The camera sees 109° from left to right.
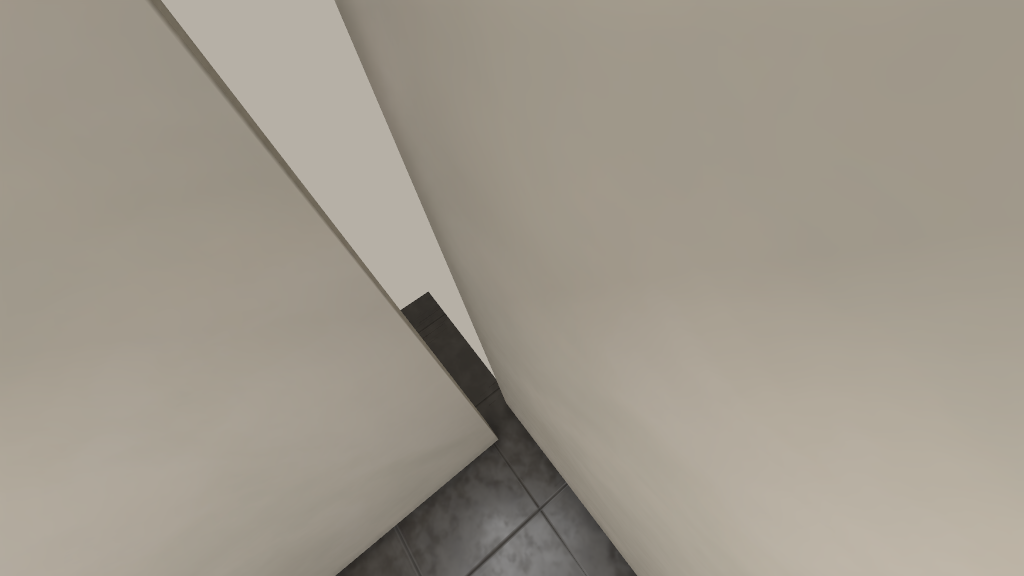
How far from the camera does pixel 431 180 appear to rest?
28.5cm

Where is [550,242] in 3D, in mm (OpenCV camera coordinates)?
(18, -21, 172)

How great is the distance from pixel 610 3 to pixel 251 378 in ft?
1.125

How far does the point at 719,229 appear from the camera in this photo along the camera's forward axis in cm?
8.8

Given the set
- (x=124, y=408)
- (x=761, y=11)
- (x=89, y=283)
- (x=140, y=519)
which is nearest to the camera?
(x=761, y=11)

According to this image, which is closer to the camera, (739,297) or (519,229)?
(739,297)

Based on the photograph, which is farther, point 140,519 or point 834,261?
point 140,519

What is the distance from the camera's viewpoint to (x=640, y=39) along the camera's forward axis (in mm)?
76

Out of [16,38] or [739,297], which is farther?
[16,38]

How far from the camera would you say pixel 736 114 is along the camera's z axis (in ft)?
0.228

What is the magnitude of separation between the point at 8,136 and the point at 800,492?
0.310m

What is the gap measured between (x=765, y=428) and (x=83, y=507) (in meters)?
0.449

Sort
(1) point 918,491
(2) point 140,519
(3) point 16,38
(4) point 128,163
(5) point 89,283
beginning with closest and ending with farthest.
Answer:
(1) point 918,491 < (3) point 16,38 < (4) point 128,163 < (5) point 89,283 < (2) point 140,519

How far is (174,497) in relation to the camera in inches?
13.19

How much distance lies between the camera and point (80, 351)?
0.201 metres

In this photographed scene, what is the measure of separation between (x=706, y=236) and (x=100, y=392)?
1.102 feet

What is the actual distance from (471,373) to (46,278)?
1.057 metres

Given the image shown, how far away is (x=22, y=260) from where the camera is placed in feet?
0.530

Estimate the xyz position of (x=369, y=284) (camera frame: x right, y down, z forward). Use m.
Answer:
(-0.119, -0.003, 0.307)

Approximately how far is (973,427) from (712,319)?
0.052 meters

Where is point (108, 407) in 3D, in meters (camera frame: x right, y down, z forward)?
(-0.257, 0.076, 0.234)

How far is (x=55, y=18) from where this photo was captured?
12.5 cm

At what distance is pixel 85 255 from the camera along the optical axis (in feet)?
0.572
